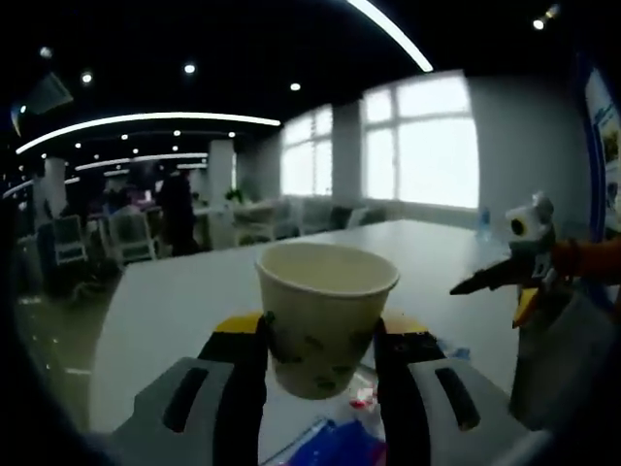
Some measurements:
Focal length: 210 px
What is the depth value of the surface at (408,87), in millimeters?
2175 millimeters
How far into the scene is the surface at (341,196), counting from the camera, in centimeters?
342.8 centimeters
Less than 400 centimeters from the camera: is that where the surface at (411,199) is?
yes
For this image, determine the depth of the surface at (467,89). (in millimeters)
1576 millimeters
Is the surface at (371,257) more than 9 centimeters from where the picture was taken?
yes
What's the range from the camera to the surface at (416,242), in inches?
45.6 inches
